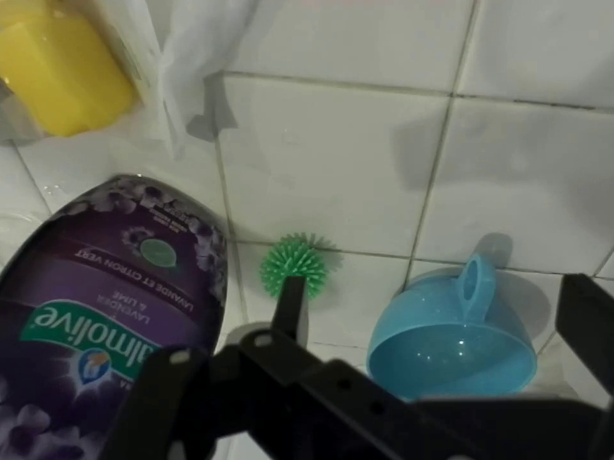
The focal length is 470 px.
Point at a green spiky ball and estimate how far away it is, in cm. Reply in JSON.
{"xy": [293, 259], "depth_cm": 26.1}
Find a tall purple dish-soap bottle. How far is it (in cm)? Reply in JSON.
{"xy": [108, 292], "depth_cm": 20.9}
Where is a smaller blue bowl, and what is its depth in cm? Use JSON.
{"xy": [449, 347], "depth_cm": 31.8}
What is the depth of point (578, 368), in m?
0.34
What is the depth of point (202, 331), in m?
0.24
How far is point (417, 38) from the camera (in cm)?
19.0
